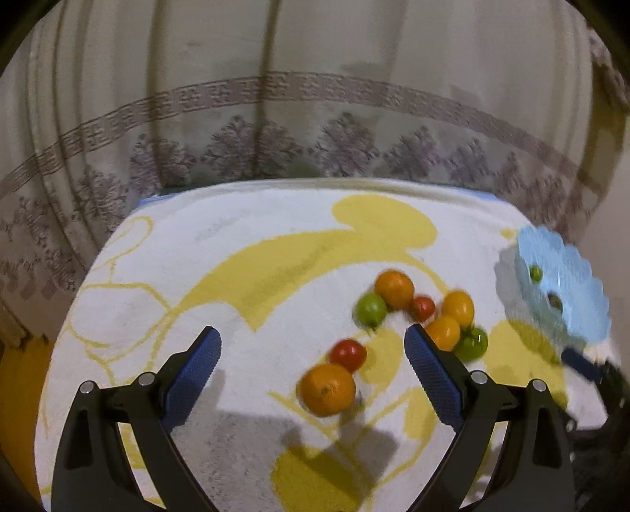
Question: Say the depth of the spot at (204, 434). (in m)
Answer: The spot at (204, 434) sits about 0.128 m away.

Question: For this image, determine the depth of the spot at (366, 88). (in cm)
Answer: Around 33.8 cm.

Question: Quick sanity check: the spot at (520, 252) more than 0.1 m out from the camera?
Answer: Yep

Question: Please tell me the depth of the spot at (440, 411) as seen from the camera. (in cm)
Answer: 6.8 cm.

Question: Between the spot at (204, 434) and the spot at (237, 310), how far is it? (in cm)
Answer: Just about 11.1 cm.

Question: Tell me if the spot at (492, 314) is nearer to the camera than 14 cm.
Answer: Nope

